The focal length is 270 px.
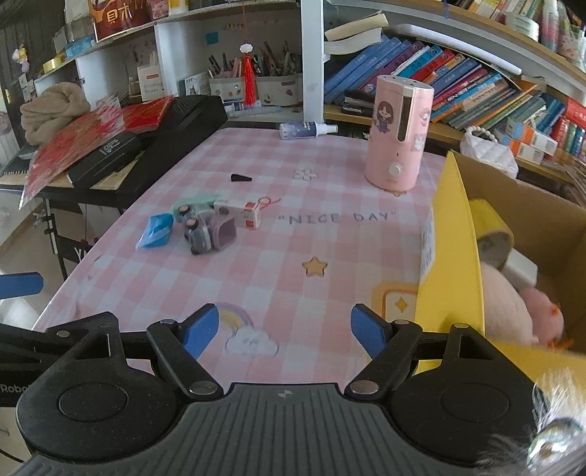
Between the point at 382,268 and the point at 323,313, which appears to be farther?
the point at 382,268

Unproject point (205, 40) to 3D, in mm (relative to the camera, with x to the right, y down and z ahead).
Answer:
(-258, -674, 693)

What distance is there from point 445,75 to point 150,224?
64.3 centimetres

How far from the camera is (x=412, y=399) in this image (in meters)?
0.050

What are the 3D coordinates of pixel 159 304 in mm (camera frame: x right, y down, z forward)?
(-126, 62, 253)

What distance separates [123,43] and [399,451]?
1255 millimetres

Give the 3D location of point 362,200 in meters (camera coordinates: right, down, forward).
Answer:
(0.109, -0.060, 0.369)

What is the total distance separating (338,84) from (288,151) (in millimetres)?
233

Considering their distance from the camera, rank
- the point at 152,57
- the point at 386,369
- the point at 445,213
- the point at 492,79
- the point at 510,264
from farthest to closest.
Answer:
the point at 152,57
the point at 492,79
the point at 510,264
the point at 445,213
the point at 386,369

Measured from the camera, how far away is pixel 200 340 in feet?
0.349

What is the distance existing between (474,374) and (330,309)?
0.646ft

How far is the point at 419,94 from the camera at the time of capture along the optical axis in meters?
0.277

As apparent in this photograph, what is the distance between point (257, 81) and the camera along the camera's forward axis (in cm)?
64.8

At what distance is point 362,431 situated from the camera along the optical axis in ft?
0.141

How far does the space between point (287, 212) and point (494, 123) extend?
0.563 metres

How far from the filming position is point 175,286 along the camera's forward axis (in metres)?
0.270

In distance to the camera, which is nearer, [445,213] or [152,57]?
[445,213]

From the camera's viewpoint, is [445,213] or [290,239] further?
[290,239]

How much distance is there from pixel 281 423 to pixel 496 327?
0.630 feet

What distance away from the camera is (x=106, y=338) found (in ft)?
0.227

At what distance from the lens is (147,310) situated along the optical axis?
0.247m

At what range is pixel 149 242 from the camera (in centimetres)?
30.1

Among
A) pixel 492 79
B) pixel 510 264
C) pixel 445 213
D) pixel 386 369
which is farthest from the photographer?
pixel 492 79
